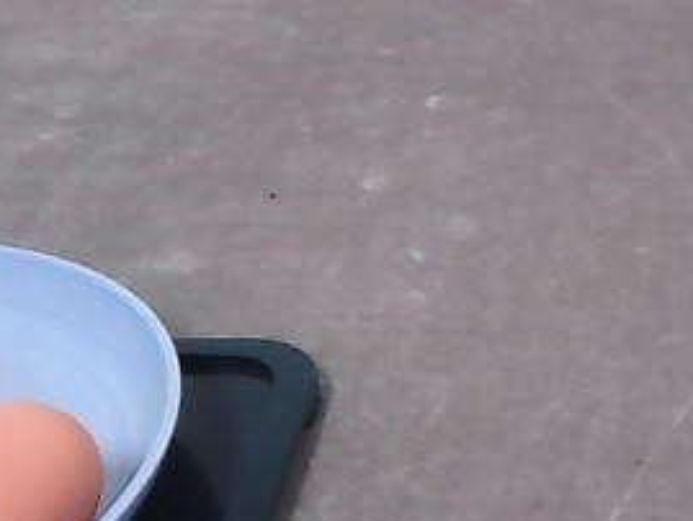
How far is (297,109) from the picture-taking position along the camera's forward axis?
55.2cm

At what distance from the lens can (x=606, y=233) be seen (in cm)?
42.4

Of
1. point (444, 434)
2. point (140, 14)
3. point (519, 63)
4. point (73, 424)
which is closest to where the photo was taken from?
point (73, 424)

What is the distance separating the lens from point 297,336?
38.5 cm

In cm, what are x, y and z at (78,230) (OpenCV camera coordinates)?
(-10.0, -1.0, 46.6)

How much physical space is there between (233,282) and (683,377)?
0.164 metres

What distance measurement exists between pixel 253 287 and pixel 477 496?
0.452ft

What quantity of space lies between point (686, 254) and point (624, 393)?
8.9 cm

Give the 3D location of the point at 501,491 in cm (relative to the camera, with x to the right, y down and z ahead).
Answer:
(4.1, 6.2, 30.8)

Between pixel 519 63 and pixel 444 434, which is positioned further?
pixel 519 63

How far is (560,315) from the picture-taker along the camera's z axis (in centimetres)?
37.9

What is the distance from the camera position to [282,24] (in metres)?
0.658

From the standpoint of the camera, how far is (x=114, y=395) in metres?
0.338

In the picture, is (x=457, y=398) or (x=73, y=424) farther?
(x=457, y=398)

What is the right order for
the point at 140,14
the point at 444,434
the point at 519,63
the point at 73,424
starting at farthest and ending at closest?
the point at 140,14, the point at 519,63, the point at 444,434, the point at 73,424

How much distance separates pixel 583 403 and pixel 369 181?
6.75 inches

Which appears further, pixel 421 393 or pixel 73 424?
pixel 421 393

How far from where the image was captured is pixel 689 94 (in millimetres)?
532

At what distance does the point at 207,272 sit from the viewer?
428 mm

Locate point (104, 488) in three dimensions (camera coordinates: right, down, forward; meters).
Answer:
(-0.061, 0.059, 0.307)

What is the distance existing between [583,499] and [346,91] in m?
0.308

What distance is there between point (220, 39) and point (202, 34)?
0.60 inches

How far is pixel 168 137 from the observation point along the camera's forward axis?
1.762 feet
